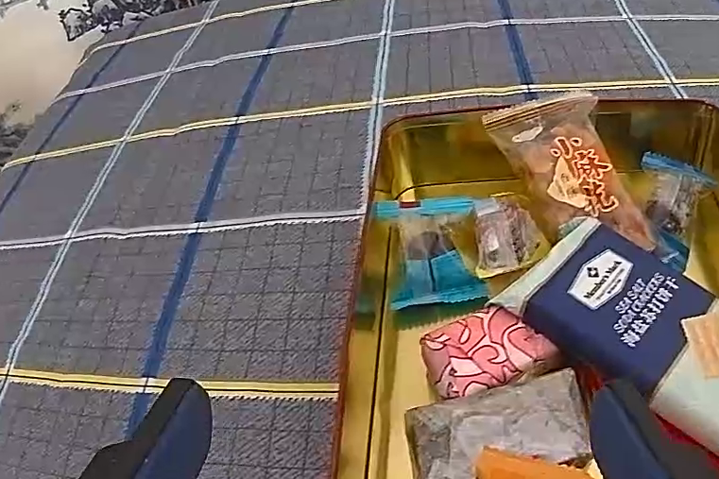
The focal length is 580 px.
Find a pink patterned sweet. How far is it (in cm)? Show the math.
Location: (490, 347)
Edges: (426, 367), (536, 332)
Span in pixels = √((536 − 426)² + (367 − 332)²) = 115 px
Real span ≈ 4.4 cm
Distance from the camera = focal length × real span ÷ span in pixels = 580 × 4.4 ÷ 115 = 22.2 cm
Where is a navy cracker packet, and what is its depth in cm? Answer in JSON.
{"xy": [601, 296], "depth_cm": 21.0}
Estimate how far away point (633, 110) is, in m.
0.27
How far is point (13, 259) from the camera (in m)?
0.34
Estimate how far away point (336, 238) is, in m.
0.31
